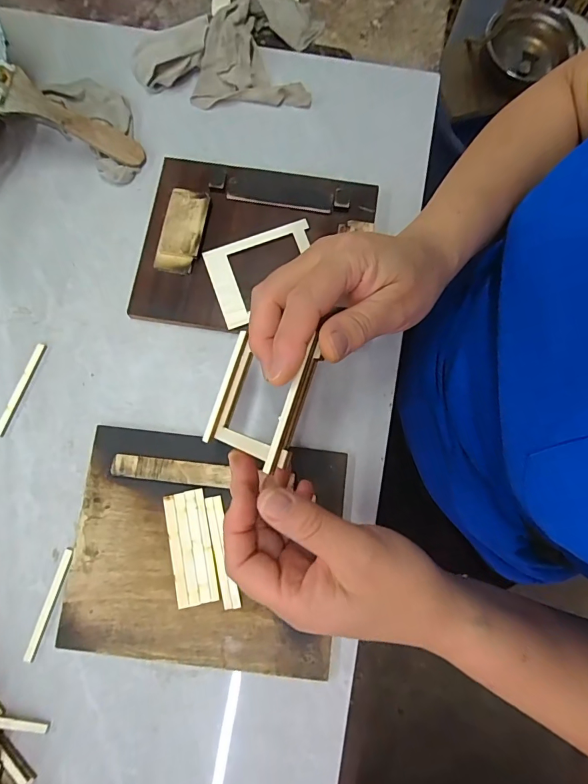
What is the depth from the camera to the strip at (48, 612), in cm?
30.7
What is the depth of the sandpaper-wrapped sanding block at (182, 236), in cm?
34.8
